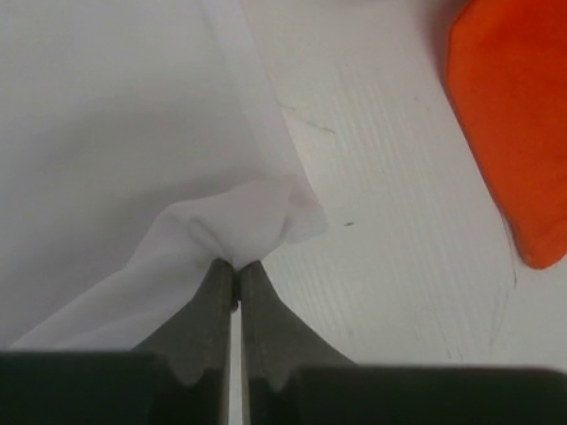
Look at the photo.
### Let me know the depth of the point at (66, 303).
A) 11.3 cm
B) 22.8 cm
B) 22.8 cm

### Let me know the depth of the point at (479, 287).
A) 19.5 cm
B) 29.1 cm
B) 29.1 cm

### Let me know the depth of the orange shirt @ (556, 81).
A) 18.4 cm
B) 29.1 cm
B) 29.1 cm

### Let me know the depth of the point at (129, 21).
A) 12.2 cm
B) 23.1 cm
B) 23.1 cm

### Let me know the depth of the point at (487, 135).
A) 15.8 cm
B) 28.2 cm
B) 28.2 cm

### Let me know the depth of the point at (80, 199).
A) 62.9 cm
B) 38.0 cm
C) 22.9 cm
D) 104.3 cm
C) 22.9 cm

